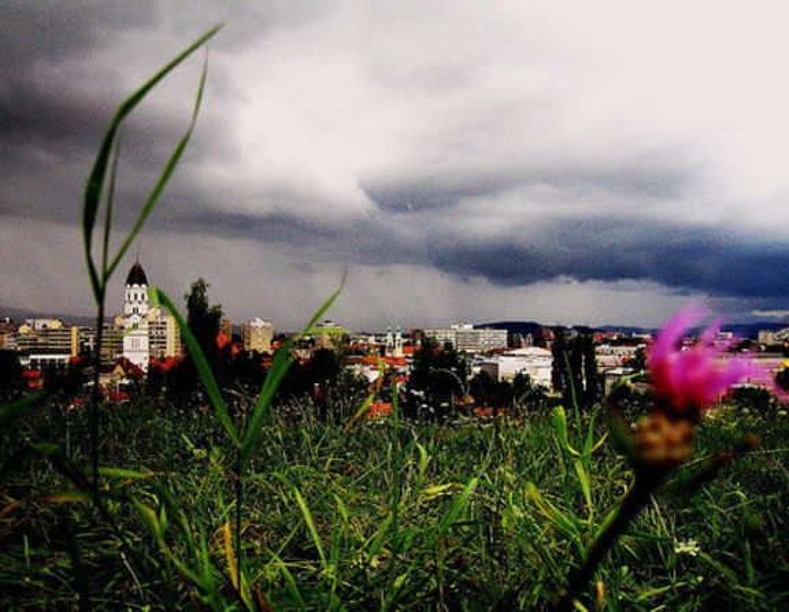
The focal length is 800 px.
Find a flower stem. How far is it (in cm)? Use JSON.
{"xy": [610, 536], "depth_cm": 20.8}
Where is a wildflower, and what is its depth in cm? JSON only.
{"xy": [682, 389], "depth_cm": 20.7}
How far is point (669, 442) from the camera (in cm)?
20.6
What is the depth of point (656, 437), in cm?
20.6
